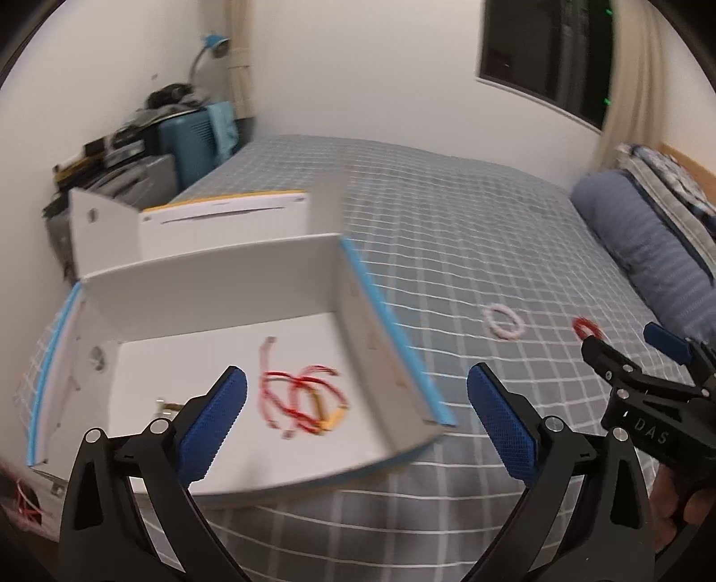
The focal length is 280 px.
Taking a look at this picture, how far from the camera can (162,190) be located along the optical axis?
2.184 feet

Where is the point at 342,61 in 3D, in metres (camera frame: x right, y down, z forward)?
(-0.055, -0.962, 0.836)

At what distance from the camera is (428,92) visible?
0.883 m

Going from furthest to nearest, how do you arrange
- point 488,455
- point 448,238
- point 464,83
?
point 464,83 > point 448,238 > point 488,455

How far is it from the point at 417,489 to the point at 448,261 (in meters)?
0.407

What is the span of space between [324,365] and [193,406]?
23.6cm

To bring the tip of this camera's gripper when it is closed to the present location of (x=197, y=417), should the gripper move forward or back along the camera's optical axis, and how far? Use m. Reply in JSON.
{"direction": "back", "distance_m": 0.061}

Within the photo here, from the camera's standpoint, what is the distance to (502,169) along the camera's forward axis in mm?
973

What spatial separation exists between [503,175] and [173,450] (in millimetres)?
1213

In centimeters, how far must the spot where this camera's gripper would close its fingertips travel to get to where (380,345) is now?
10.4

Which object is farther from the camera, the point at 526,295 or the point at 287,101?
the point at 287,101

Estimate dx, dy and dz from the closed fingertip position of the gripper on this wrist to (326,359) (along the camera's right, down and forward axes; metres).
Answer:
(-0.035, 0.042, 0.183)

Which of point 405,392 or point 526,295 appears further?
point 526,295

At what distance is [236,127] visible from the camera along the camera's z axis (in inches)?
38.29

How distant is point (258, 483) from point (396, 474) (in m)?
0.129

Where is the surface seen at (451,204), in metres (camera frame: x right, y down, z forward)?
(0.282, -0.263, 0.749)

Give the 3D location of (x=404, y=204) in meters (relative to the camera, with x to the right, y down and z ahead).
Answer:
(0.132, -0.240, 0.710)

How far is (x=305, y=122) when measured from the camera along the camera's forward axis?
1.037 metres

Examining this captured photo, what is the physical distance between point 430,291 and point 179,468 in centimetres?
41.3

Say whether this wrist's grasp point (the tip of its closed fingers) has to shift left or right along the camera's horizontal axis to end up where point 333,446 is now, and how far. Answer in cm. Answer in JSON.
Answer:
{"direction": "left", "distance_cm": 2.1}

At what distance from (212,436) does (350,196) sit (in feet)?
2.367

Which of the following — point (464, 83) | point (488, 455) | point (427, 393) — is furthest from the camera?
point (464, 83)

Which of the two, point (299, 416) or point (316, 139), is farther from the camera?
point (316, 139)

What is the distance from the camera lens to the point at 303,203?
1.646 ft

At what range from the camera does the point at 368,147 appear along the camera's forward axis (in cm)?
99.9

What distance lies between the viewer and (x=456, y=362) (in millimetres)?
320

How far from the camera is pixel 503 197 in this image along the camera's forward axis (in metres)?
0.842
